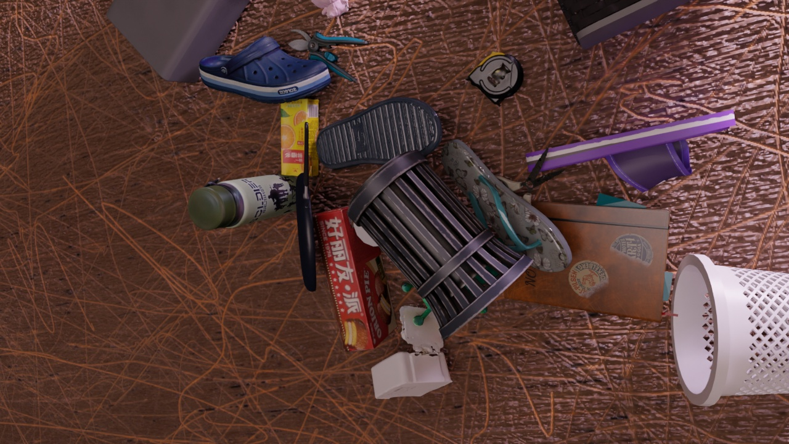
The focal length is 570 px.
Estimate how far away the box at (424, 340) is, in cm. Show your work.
Edge pixels: (411, 306), (411, 396)
Physical size across the line of sight ≈ 15.2 cm
Size in pixels = 396 - 306 = 90 px
Depth = focal length * physical size / size in pixels = 570 * 15.2 / 90 = 96.3 cm
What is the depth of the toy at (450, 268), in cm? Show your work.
Edge pixels: (489, 230), (413, 321)
Physical size across the line of sight ≈ 19.2 cm
Size in pixels = sqrt((489 - 413)^2 + (321 - 230)^2) = 119 px
Depth = focal length * physical size / size in pixels = 570 * 19.2 / 119 = 92.0 cm
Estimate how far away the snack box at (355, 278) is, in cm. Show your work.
Edge pixels: (341, 208), (373, 348)
Physical size across the line of sight ≈ 24.5 cm
Size in pixels = sqrt((373 - 341)^2 + (348 - 208)^2) = 144 px
Depth = focal length * physical size / size in pixels = 570 * 24.5 / 144 = 97.0 cm
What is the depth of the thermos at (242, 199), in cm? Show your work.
Edge pixels: (187, 210), (295, 195)
Physical size across the line of sight ≈ 18.2 cm
Size in pixels = sqrt((295 - 187)^2 + (210 - 195)^2) = 109 px
Depth = focal length * physical size / size in pixels = 570 * 18.2 / 109 = 95.2 cm
